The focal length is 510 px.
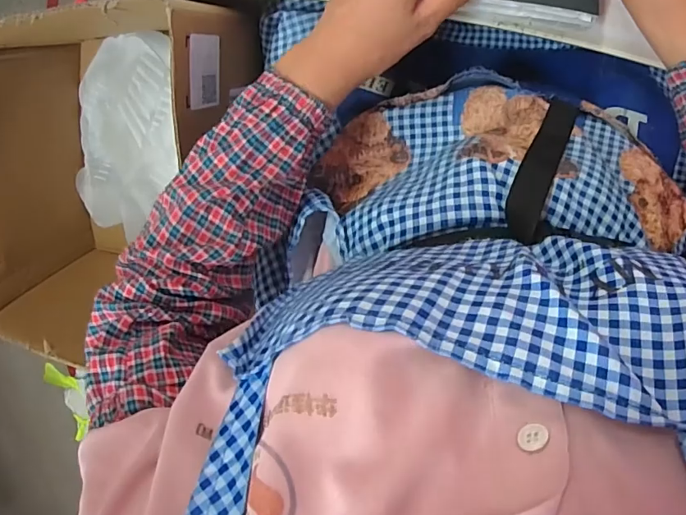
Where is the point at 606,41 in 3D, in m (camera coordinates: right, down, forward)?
(0.209, -0.178, 0.345)

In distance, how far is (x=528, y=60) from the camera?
18.18 inches

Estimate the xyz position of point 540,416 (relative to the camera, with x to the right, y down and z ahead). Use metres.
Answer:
(0.070, 0.061, 0.172)

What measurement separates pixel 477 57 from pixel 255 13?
0.242 metres

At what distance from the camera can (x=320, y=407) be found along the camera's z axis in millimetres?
176

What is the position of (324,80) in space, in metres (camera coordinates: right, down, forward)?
(-0.016, -0.113, 0.314)

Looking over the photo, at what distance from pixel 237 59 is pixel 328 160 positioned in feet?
0.477

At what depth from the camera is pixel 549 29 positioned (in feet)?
1.145

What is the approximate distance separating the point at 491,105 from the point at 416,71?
5.08 inches

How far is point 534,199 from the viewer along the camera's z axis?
0.290m

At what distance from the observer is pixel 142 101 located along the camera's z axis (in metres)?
0.657

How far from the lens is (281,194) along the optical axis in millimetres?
351

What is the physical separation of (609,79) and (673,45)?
15.6 cm

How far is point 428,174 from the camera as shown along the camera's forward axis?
0.340 m

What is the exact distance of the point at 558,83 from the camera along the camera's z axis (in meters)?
0.424

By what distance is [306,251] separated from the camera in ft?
1.308
